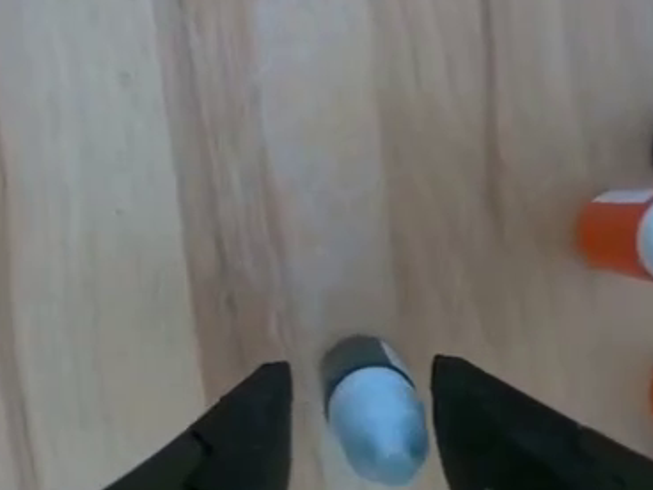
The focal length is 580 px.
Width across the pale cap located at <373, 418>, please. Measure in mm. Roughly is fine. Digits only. 15
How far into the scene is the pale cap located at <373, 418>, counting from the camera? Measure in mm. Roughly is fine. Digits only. 93
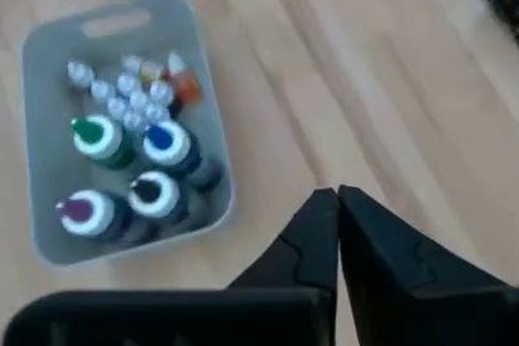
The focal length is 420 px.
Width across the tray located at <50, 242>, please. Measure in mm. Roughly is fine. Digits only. 149
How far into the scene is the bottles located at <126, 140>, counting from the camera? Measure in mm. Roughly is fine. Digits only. 299
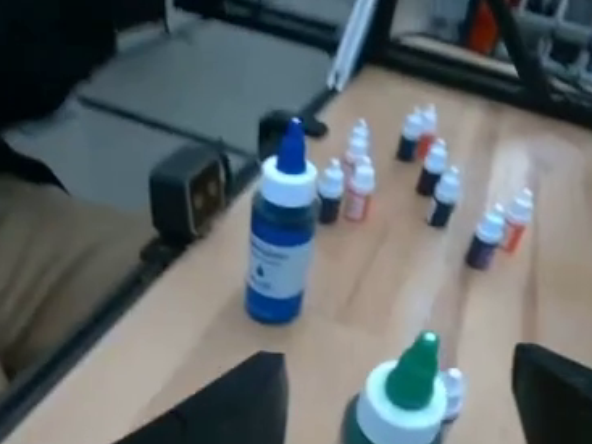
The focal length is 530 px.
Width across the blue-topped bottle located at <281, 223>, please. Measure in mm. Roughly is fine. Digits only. 33
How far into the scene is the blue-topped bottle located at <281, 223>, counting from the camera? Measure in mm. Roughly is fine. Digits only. 263
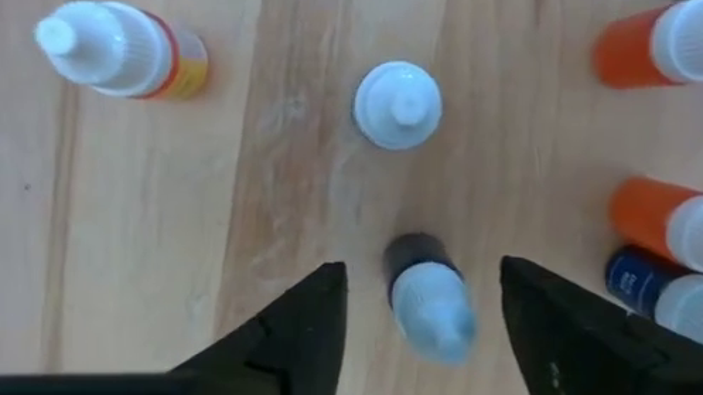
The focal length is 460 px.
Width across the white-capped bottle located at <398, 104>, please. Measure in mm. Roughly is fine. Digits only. 17
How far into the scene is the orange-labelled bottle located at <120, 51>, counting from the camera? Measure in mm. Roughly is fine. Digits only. 79
